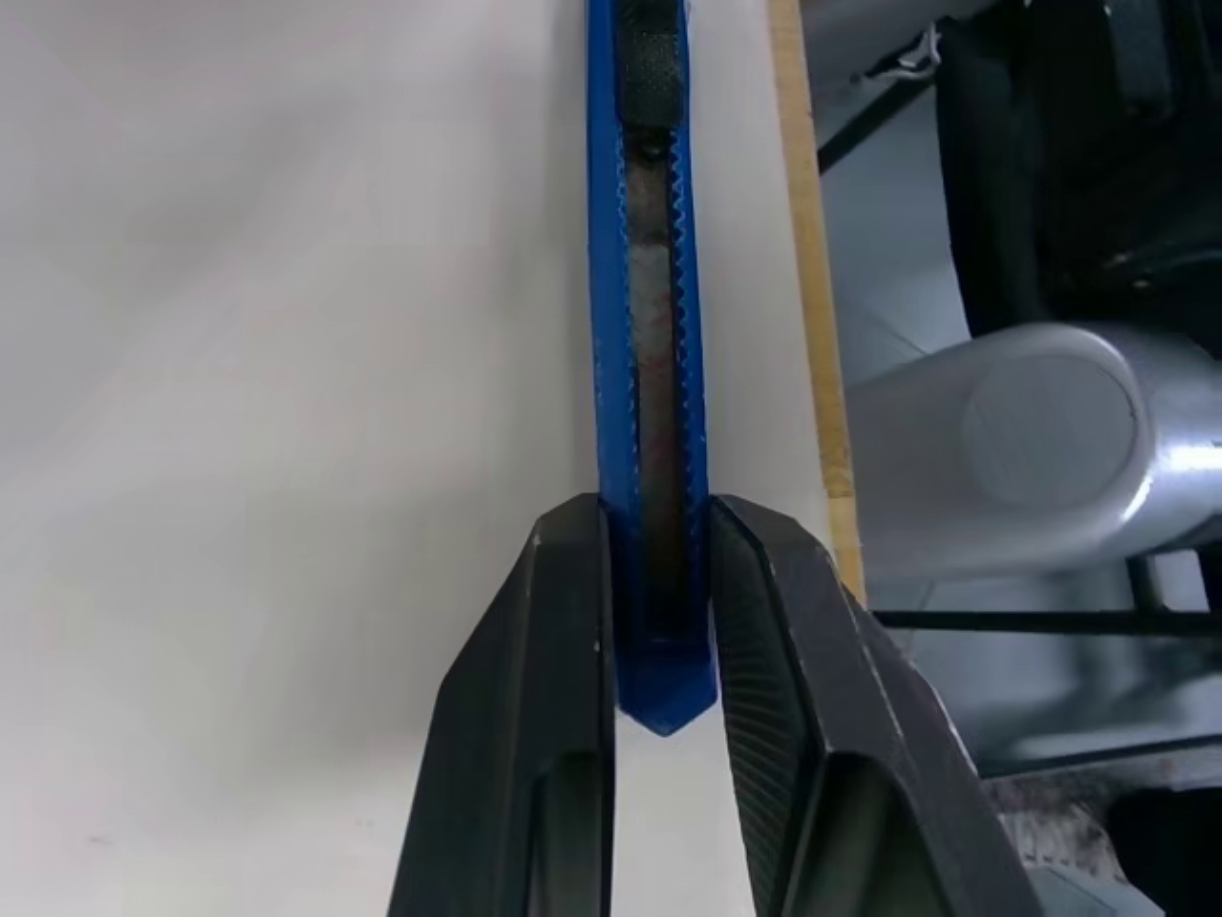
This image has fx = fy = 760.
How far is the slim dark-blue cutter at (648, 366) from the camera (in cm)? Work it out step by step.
Real size ≈ 1.4 cm
Edges: (594, 369), (701, 364)
Apparent size = √((701 - 594)² + (369 - 364)²) = 107 px
Distance = focal length · real size / apparent size = 760 · 1.4 / 107 = 9.9 cm
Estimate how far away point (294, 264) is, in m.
0.102
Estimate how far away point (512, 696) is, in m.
0.064
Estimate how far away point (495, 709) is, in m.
0.063
